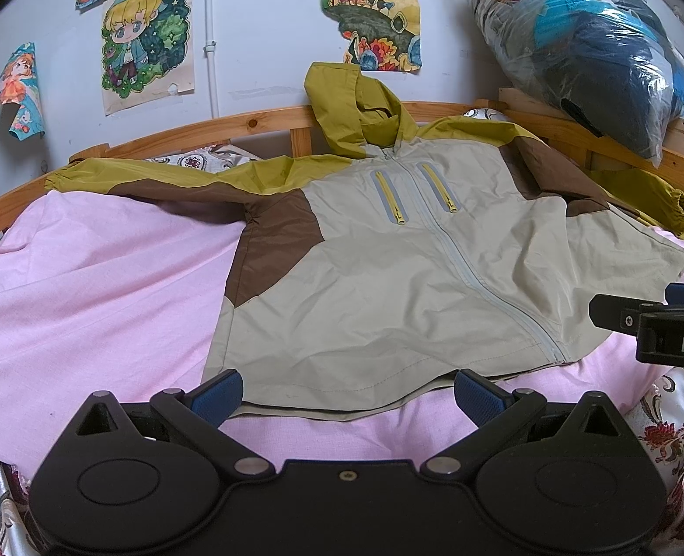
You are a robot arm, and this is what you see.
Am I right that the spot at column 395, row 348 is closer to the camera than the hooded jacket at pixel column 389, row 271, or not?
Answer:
Yes.
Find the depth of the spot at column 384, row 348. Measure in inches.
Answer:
10.3
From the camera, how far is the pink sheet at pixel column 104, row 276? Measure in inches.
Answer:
11.6
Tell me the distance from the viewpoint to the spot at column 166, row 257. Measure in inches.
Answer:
15.0
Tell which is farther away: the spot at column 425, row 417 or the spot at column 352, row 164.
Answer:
spot at column 352, row 164
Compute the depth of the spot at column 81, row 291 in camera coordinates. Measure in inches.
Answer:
10.3
